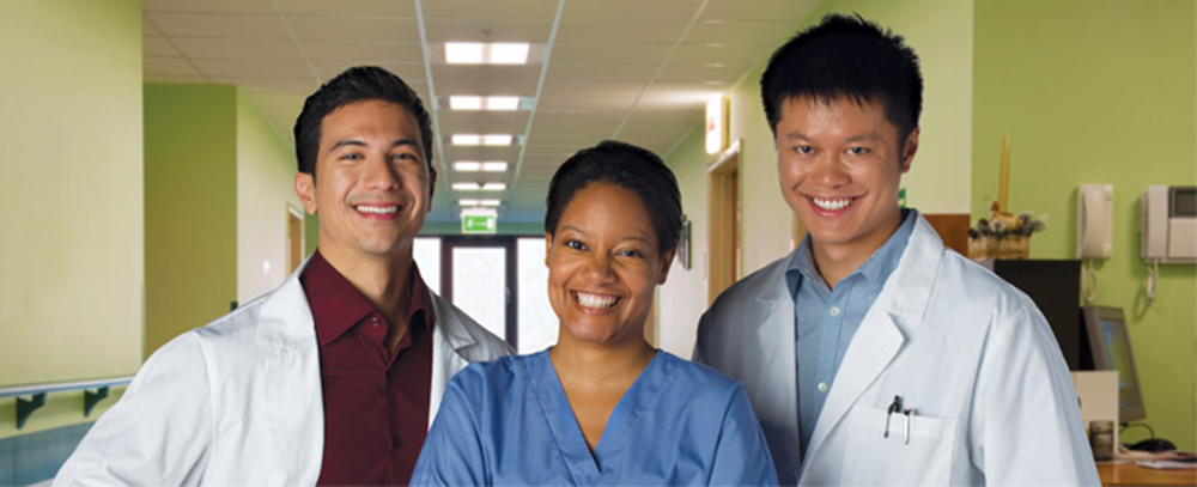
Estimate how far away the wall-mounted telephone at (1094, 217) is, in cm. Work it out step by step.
Edges: (1095, 183), (1094, 260)
Physical span parallel to the image plane ≈ 29.2 cm
Span in the image = √((1095 − 1094)² + (260 − 183)²) = 77 px
Focal length ≈ 1020 px
Distance from the camera = focal length × physical span / span in the image = 1020 × 29.2 / 77 = 386.8 cm
